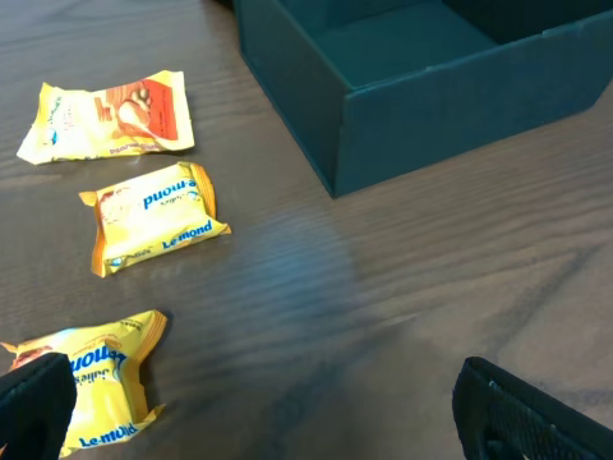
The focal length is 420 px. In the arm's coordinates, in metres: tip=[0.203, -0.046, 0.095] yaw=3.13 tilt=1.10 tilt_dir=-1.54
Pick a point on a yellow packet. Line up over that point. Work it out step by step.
Yellow packet: pixel (125, 120)
Where the gripper would land: (276, 455)
Gap right in the image ≈ -0.099 m
Gap up in the image ≈ 0.197 m
Image right, in the arm's axes = (cos(yaw), sin(yaw)) = (cos(3.13), sin(3.13)) = (-1.000, 0.012)
Image up, in the arm's axes = (-sin(yaw), cos(yaw)) = (-0.012, -1.000)
Move = gap right × image right + gap up × image up = -0.099 × (-1.000, 0.012) + 0.197 × (-0.012, -1.000) = (0.097, -0.198) m
Goal = tip + move = (0.203, -0.046) + (0.097, -0.198) = (0.300, -0.244) m
Length of the move = √(0.097² + (-0.198)²) = 0.220 m
Lined up before moving (within 0.02 m)? 0.220 ≥ 0.02, so no
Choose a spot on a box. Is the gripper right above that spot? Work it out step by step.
Box: pixel (404, 81)
Where the gripper would land: (276, 455)
Gap right in the image ≈ 0.067 m
Gap up in the image ≈ 0.152 m
Image right, in the arm's axes = (cos(yaw), sin(yaw)) = (cos(3.13), sin(3.13)) = (-1.000, 0.012)
Image up, in the arm's axes = (-sin(yaw), cos(yaw)) = (-0.012, -1.000)
Move = gap right × image right + gap up × image up = 0.067 × (-1.000, 0.012) + 0.152 × (-0.012, -1.000) = (-0.069, -0.151) m
Goal = tip + move = (0.203, -0.046) + (-0.069, -0.151) = (0.134, -0.197) m
Length of the move = √((-0.069)² + (-0.151)²) = 0.166 m
Lined up (within 0.02 m)? 0.166 ≥ 0.02, so no
